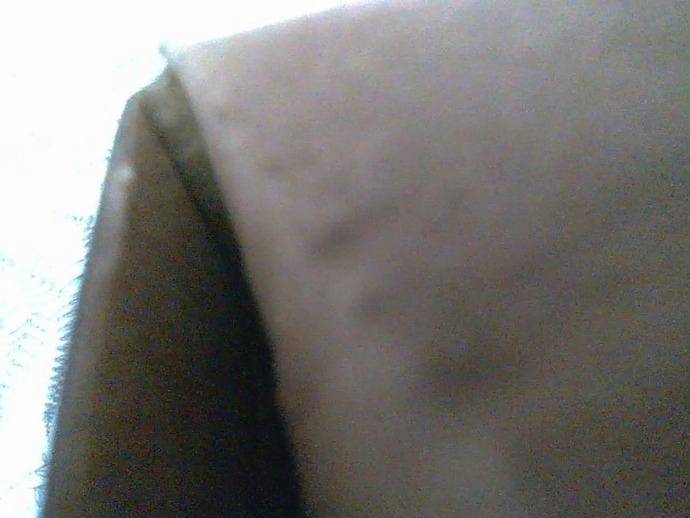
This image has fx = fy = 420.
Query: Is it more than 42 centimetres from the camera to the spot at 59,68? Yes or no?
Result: No.
